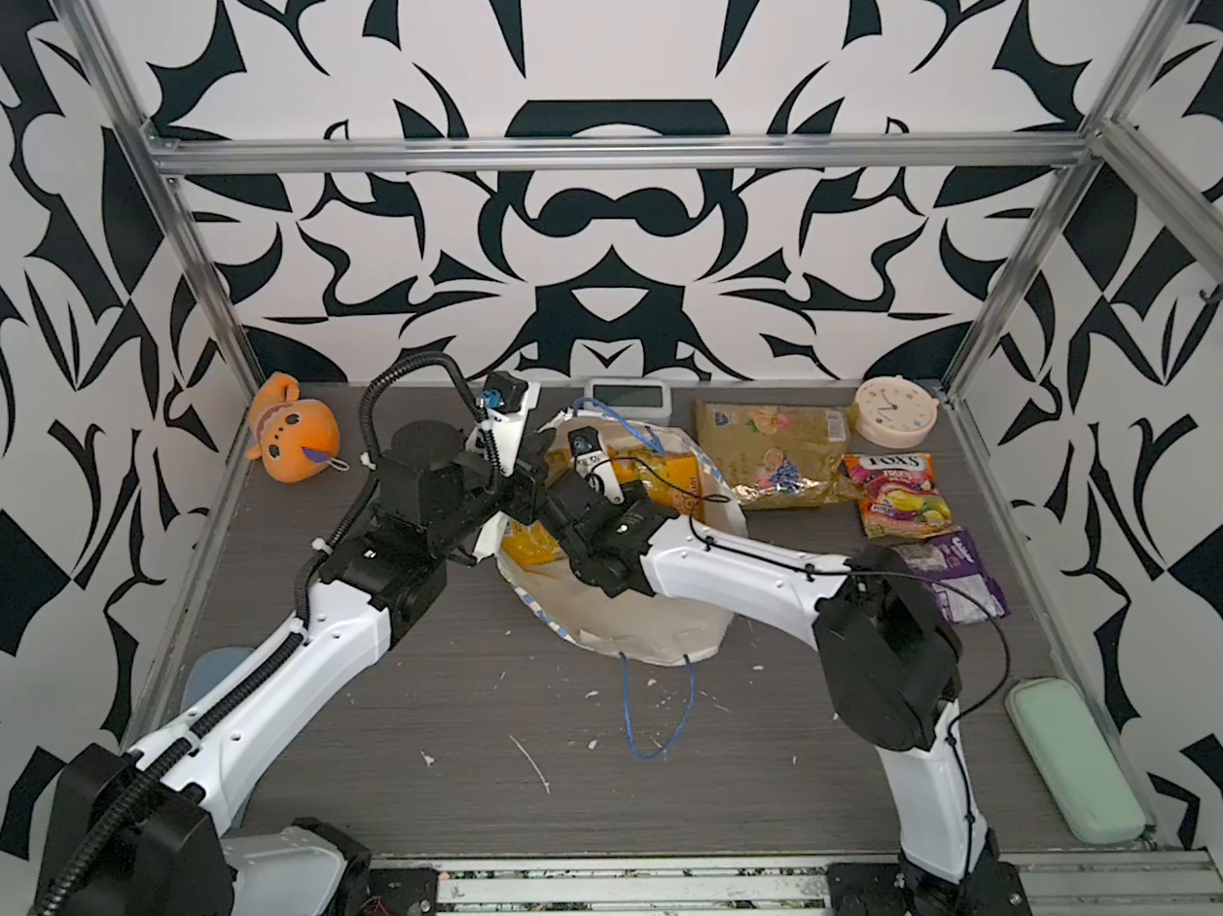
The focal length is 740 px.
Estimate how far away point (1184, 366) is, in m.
0.816
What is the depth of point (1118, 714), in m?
0.919
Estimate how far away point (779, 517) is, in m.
1.045
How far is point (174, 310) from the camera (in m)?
1.046
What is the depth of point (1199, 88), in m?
0.800
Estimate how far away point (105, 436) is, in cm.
88.9
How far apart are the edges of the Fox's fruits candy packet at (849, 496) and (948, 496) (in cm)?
14.8
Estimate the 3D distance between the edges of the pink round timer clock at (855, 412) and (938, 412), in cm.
13.3
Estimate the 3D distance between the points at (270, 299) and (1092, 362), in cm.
117.1
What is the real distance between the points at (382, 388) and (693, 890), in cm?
61.2
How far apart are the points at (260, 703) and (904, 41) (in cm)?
95.9
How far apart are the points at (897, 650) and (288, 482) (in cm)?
84.9
